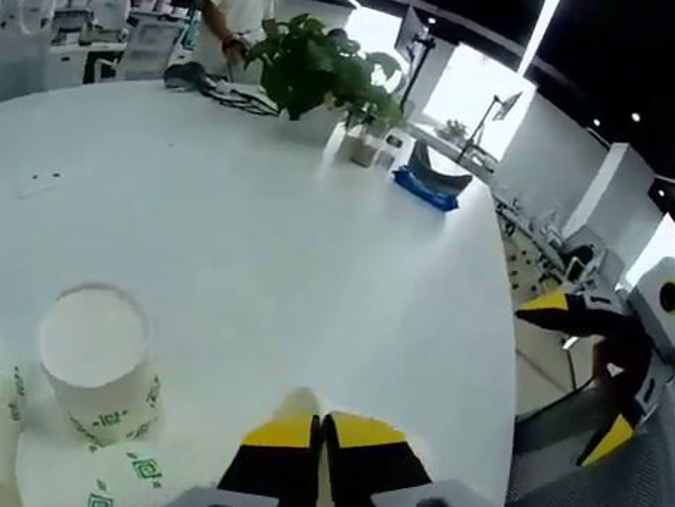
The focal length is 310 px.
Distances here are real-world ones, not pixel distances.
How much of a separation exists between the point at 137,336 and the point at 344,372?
0.169m

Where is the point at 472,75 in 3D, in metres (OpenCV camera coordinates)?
(2.417, -3.147, 4.334)

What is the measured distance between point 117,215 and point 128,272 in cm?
8.9

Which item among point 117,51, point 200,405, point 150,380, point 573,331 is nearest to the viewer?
point 150,380

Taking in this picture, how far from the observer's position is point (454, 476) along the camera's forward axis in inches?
7.13

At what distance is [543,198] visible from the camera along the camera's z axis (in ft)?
14.349

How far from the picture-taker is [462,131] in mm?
3772

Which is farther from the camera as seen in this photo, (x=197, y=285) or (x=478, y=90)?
(x=478, y=90)

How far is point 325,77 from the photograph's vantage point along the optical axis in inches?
21.90

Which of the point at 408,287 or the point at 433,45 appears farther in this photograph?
the point at 433,45

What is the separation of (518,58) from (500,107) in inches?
109.05

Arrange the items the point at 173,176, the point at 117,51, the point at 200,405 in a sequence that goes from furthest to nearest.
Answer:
1. the point at 117,51
2. the point at 173,176
3. the point at 200,405

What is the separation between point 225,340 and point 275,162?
38.3cm

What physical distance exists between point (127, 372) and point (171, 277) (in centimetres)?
15.9

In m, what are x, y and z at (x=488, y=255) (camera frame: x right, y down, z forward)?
(0.331, 0.001, 0.610)

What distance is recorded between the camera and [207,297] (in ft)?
0.756

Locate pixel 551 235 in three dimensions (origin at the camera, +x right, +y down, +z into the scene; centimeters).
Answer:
(277.1, -27.1, 322.1)

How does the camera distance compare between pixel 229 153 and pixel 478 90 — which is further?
pixel 478 90

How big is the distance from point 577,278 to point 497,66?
155.09 inches

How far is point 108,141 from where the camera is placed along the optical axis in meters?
0.358

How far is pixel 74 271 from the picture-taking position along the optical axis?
18.0 cm

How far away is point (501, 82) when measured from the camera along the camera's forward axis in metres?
4.164

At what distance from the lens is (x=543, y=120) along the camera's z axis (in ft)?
13.262
